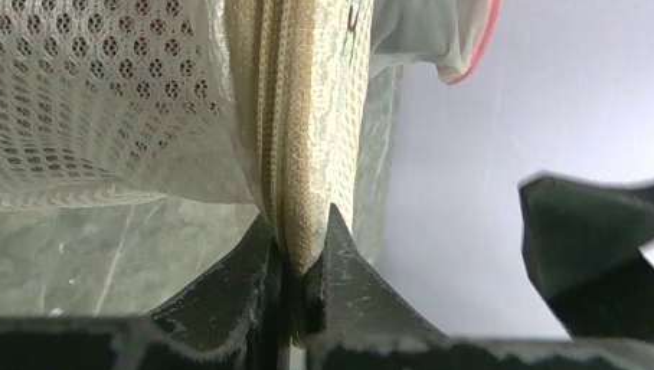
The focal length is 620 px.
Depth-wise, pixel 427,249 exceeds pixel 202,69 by 67.3 cm.
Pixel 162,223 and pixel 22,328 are 30.0 cm apart.
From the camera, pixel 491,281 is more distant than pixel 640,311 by 48.2 cm.
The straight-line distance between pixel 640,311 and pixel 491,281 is 49.0 cm.
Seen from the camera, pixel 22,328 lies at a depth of 3.5 cm.
